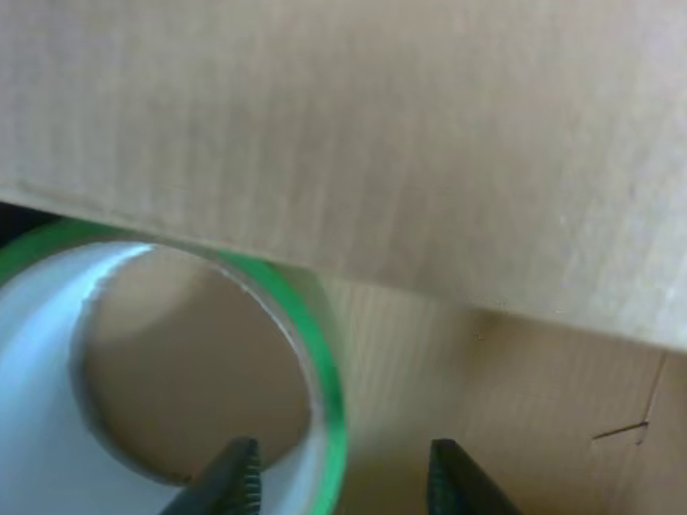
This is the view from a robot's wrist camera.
Direction to move the gripper sideways, away from the cardboard box located at (673,458): left.
In the image, the sideways direction toward the tape roll located at (41,497) for the gripper is left.
